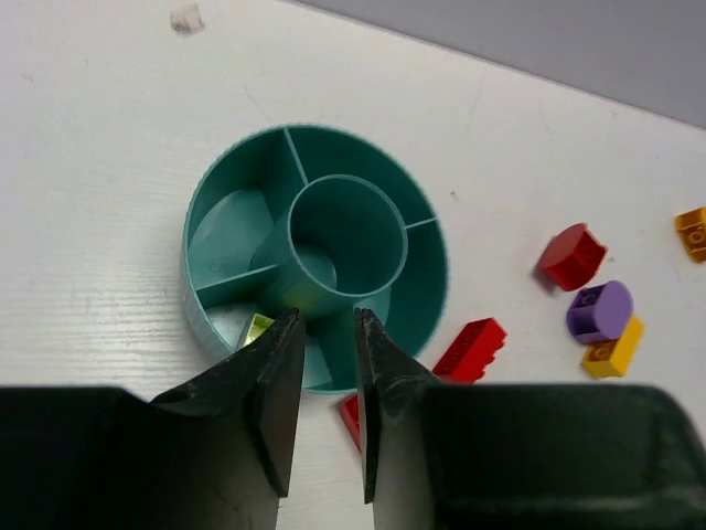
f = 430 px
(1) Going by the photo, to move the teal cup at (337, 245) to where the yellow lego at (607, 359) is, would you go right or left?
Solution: right
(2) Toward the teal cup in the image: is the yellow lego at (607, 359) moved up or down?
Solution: up
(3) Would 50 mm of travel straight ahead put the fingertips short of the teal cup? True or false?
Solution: True.
